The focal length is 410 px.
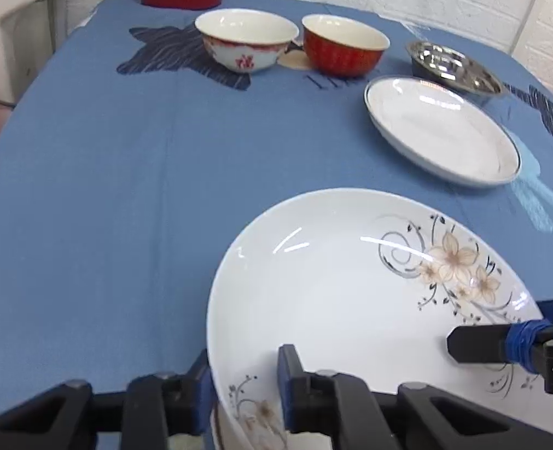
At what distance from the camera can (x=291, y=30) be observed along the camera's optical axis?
42.6cm

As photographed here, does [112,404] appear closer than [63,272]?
Yes

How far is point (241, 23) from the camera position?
44.9 cm

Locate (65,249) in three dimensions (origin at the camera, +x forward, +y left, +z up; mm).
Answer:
(240, 137, -14)

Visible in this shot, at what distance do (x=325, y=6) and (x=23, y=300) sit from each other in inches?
27.61

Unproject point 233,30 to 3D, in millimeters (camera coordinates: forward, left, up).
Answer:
(448, 50, 233)

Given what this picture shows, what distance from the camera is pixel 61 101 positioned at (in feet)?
1.16

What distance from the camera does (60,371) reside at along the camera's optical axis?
187mm

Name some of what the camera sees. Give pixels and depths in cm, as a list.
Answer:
- floral plate [352, 298]: 19.6 cm

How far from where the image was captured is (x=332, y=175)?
0.33 meters

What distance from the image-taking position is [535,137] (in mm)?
487

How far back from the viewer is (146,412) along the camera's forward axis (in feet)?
0.26

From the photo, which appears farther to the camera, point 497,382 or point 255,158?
point 255,158

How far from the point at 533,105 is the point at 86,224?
2.255 feet

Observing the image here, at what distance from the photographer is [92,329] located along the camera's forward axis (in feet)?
0.68

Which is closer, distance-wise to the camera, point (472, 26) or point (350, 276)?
point (350, 276)

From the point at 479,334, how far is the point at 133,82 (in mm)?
385

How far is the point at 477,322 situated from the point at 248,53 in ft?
1.08
